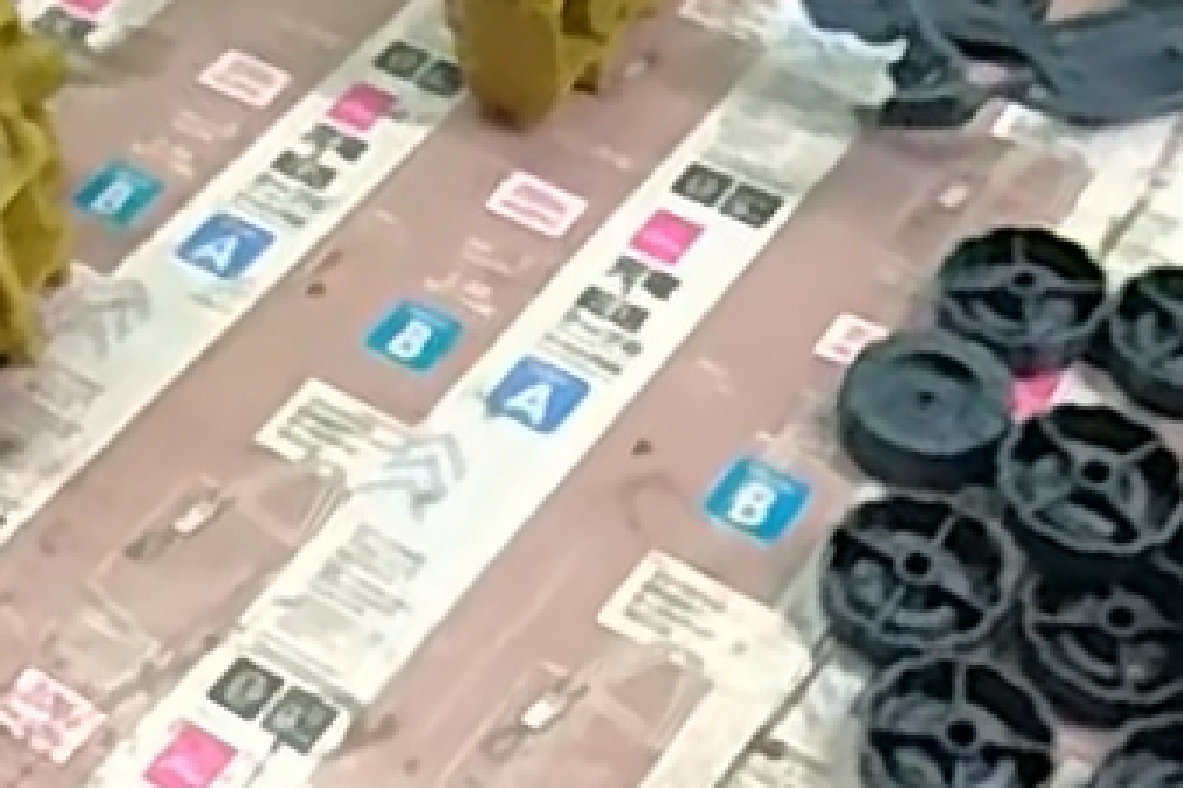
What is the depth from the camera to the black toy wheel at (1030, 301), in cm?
51.5
